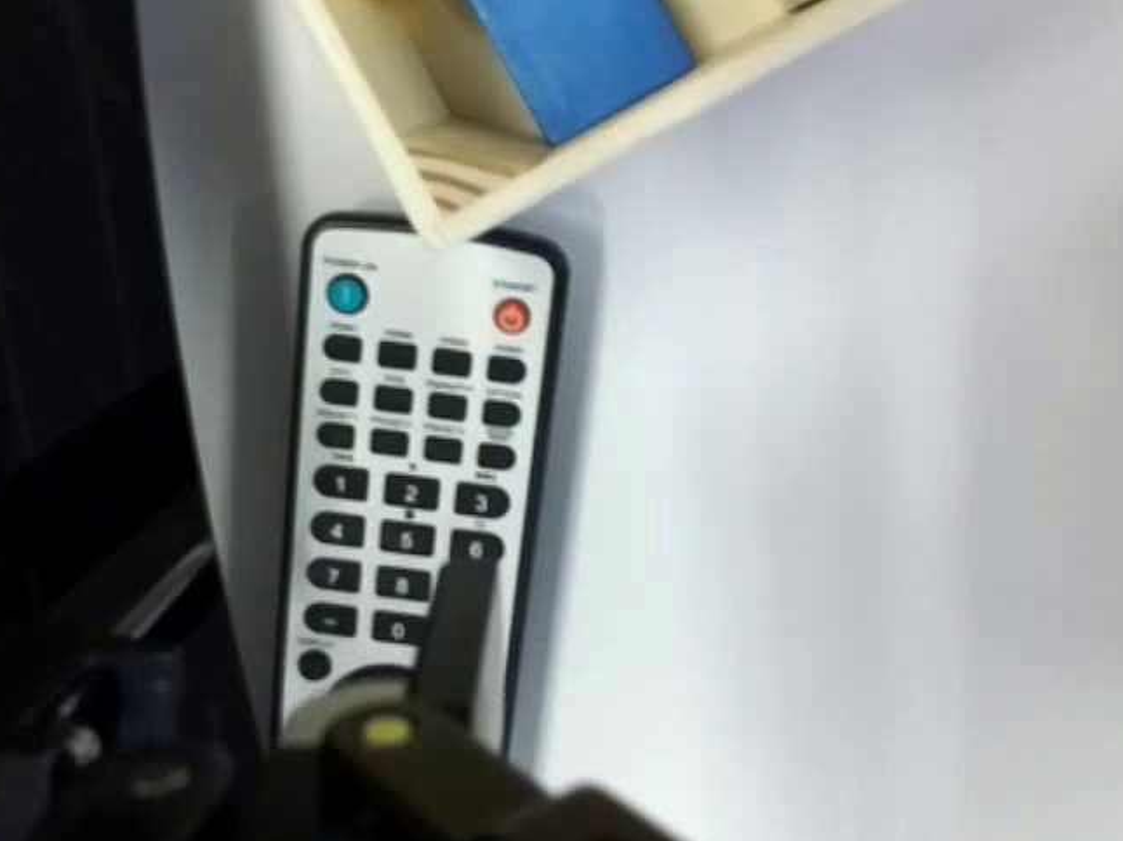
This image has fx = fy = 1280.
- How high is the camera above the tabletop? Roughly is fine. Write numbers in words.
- Two hundred fifty-six millimetres
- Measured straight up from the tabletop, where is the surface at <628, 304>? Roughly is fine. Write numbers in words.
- Zero millimetres
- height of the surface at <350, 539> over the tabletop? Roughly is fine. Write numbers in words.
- Twenty-two millimetres
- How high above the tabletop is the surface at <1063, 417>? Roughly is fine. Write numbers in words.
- Zero millimetres
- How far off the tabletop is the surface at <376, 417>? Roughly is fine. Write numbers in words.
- Twenty-one millimetres
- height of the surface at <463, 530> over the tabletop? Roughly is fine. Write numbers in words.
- Twenty-two millimetres
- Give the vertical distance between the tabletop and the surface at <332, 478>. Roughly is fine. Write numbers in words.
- Twenty-two millimetres
